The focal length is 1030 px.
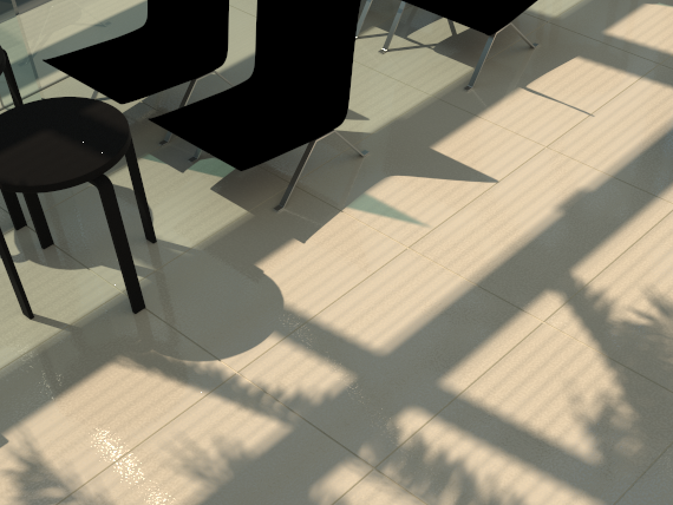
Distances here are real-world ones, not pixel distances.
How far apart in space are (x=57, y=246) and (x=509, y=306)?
2281 mm

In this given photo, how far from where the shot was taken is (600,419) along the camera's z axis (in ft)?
13.7

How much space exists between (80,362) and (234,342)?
0.69 m

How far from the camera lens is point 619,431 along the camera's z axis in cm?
412

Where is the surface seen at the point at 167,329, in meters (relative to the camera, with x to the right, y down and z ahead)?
(-0.78, 0.36, 4.76)

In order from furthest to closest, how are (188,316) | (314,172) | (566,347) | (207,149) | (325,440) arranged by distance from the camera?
(314,172) → (207,149) → (188,316) → (566,347) → (325,440)

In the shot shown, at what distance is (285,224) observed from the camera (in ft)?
17.4

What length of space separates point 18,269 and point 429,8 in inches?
112

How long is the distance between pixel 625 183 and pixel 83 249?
279 centimetres

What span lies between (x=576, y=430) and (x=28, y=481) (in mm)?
2234

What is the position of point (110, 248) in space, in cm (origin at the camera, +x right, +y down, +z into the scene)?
(-113, -1, 525)

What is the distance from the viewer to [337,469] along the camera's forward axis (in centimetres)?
406

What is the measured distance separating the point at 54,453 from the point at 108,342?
0.66 meters

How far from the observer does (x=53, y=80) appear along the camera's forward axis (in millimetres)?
6518

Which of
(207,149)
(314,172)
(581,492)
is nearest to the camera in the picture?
(581,492)

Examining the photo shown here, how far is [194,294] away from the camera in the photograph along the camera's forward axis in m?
4.94

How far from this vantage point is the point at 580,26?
22.0 feet

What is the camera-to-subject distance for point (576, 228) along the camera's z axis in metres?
5.16

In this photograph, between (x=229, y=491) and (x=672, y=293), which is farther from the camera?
(x=672, y=293)

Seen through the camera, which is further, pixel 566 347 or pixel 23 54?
pixel 23 54

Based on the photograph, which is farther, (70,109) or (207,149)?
(207,149)

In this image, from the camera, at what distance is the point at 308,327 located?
15.5 ft

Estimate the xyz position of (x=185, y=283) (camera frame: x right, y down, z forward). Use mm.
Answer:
(-721, 156, 5005)
